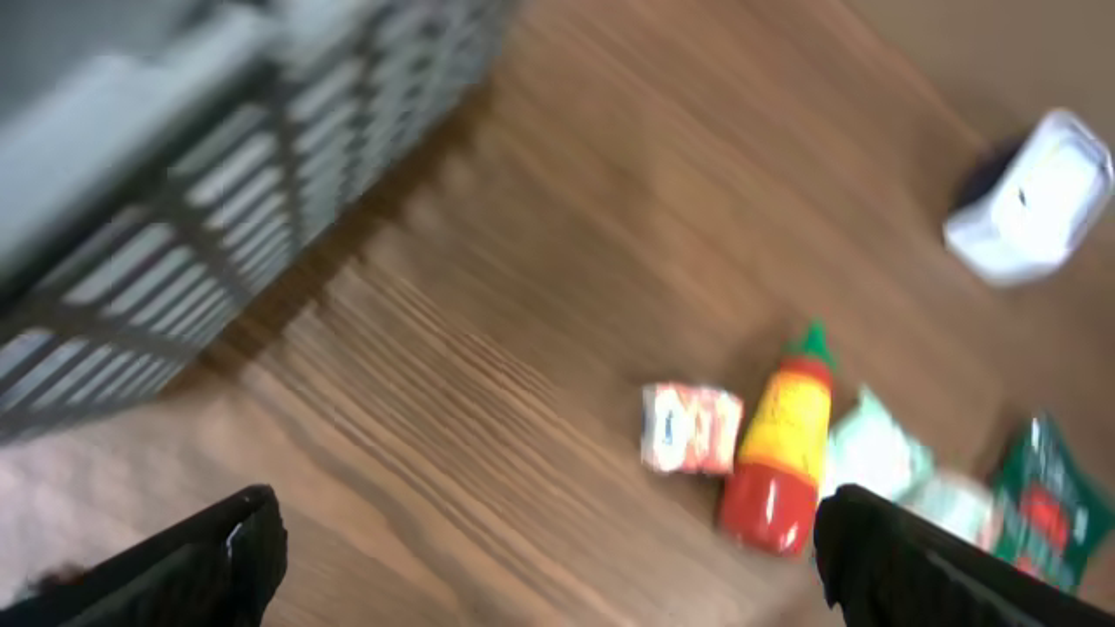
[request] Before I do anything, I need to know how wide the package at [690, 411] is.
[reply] approximately 2.7 in
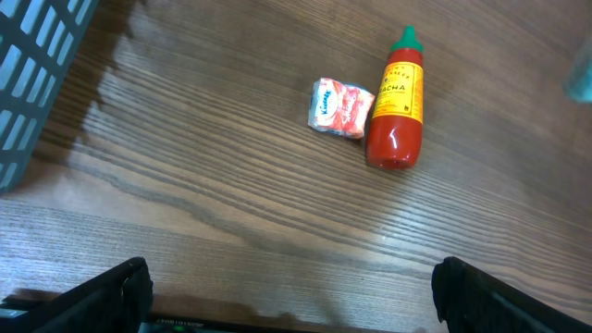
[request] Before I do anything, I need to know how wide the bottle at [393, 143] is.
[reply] approximately 1.9 in
